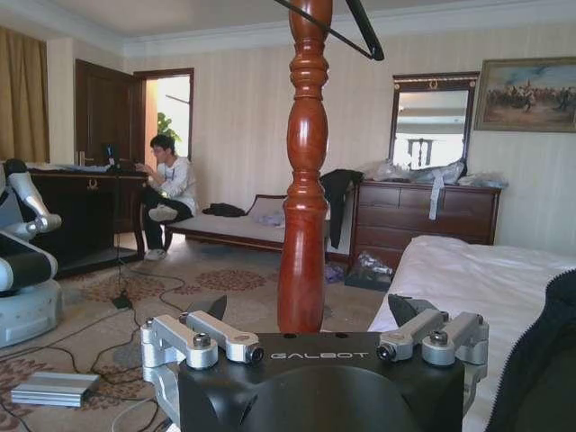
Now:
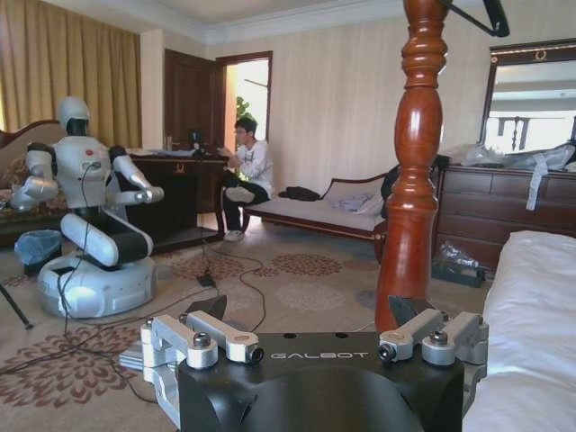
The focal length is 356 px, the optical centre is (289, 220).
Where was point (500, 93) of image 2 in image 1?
[406, 117]
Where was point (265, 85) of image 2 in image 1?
[186, 102]
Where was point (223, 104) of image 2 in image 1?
[143, 120]
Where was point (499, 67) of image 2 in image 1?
[401, 94]
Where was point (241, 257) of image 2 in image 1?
[162, 276]
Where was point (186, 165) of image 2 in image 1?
[100, 180]
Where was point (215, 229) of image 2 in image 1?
[134, 248]
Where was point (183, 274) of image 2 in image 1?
[95, 296]
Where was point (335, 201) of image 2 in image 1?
[259, 216]
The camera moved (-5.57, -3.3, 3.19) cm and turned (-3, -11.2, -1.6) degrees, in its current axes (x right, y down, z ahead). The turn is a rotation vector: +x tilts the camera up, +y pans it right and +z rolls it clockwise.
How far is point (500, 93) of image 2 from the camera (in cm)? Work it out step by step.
Match in image 1: (406, 117)
Lens distortion: small
With the camera's turn undone = (406, 117) rotated by (3, 11.2, 1.6) degrees = (496, 91)
Shift in x = 496 − 500 = -4 px, too small to triangulate
Depth by eye ≈ 304.6 cm
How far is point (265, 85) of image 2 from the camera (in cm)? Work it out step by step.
Match in image 1: (186, 102)
Lens distortion: small
With the camera's turn undone = (186, 102) rotated by (3, 11.2, 1.6) degrees = (261, 84)
Shift in x = 261 − 265 = -4 px, too small to triangulate
Depth by eye ≈ 457.2 cm
